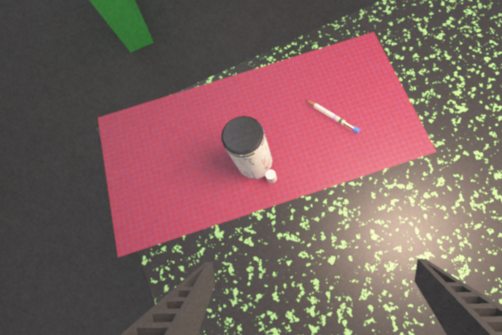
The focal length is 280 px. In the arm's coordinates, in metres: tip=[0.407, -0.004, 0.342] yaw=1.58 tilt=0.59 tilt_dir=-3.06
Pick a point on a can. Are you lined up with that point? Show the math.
Can: pixel (247, 146)
Going straight down, the gripper lands at: (308, 272)
Offset right in the picture ≈ -0.086 m
Offset up in the picture ≈ 0.182 m
Picture right, in the arm's axes = (cos(yaw), sin(yaw)) = (cos(1.58), sin(1.58)) = (-0.009, 1.000)
Picture up, in the arm's axes = (-sin(yaw), cos(yaw)) = (-1.000, -0.009)
Move = offset right * picture right + offset up * picture up = -0.086 * (-0.009, 1.000) + 0.182 * (-1.000, -0.009) = (-0.181, -0.088) m
Goal = tip + move = (0.407, -0.004) + (-0.181, -0.088) = (0.226, -0.092) m
Length of the move = sqrt((-0.181)^2 + (-0.088)^2) = 0.201 m
Lined up (within 0.02 m)? 0.201 >= 0.02, so no
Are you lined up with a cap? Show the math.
Cap: pixel (271, 175)
Going straight down, the gripper lands at: (308, 272)
Offset right in the picture ≈ -0.062 m
Offset up in the picture ≈ 0.169 m
Picture right, in the arm's axes = (cos(yaw), sin(yaw)) = (cos(1.58), sin(1.58)) = (-0.009, 1.000)
Picture up, in the arm's axes = (-sin(yaw), cos(yaw)) = (-1.000, -0.009)
Move = offset right * picture right + offset up * picture up = -0.062 * (-0.009, 1.000) + 0.169 * (-1.000, -0.009) = (-0.168, -0.064) m
Goal = tip + move = (0.407, -0.004) + (-0.168, -0.064) = (0.239, -0.068) m
Length of the move = sqrt((-0.168)^2 + (-0.064)^2) = 0.180 m
Lined up (within 0.02 m)? 0.180 >= 0.02, so no
